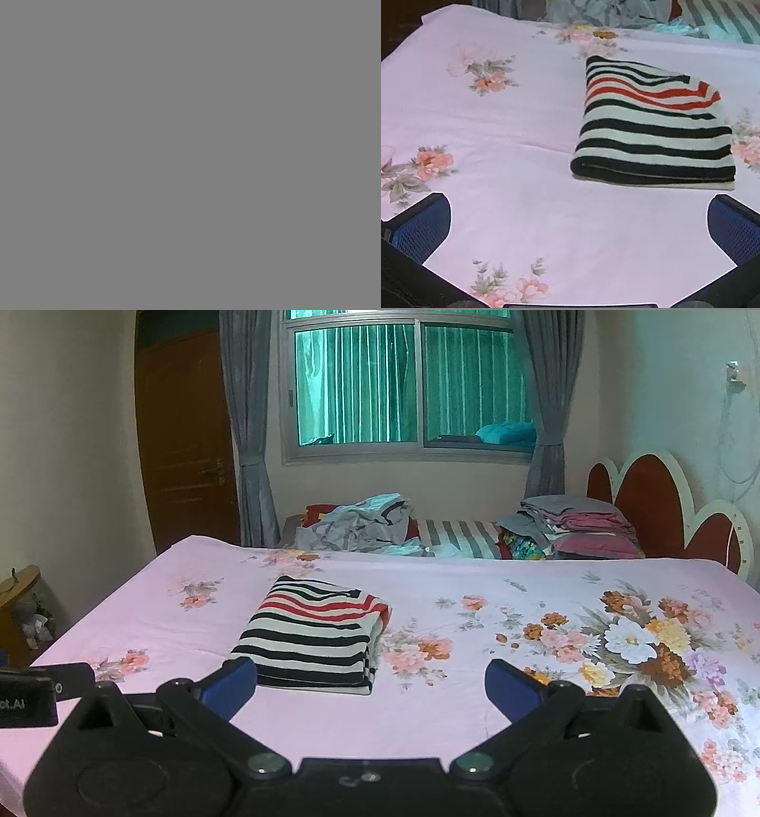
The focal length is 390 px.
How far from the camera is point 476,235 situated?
16.90 inches

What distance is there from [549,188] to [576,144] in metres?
0.091

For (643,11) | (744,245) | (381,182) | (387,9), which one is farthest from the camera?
(387,9)

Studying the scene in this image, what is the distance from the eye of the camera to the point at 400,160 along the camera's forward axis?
0.515m

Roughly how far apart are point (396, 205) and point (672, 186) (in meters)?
0.350

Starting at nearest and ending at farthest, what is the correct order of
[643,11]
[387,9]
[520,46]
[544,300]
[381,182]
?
[544,300] → [381,182] → [520,46] → [643,11] → [387,9]

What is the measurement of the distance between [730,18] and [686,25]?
1.228ft

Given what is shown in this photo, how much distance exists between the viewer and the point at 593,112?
1.889 feet

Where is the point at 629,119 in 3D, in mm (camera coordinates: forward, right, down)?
(562, 85, -48)

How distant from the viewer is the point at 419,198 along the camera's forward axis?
467 mm

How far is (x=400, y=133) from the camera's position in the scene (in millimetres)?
557

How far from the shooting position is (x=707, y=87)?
0.648 m

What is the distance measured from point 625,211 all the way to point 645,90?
0.235m

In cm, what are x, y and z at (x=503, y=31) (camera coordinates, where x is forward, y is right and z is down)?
(82.2, -14.9, -26.4)

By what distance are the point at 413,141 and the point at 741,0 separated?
6.639 feet

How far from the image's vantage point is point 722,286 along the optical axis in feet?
0.233

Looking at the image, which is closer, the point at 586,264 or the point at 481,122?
the point at 586,264

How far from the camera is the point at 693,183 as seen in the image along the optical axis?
0.497 m

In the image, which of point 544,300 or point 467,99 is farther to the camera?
point 467,99

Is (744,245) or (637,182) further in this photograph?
(637,182)

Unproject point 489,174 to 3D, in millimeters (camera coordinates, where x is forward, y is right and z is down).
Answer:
(503, -104, 28)

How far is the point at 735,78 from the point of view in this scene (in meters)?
0.707

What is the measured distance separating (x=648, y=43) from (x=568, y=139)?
0.373 m
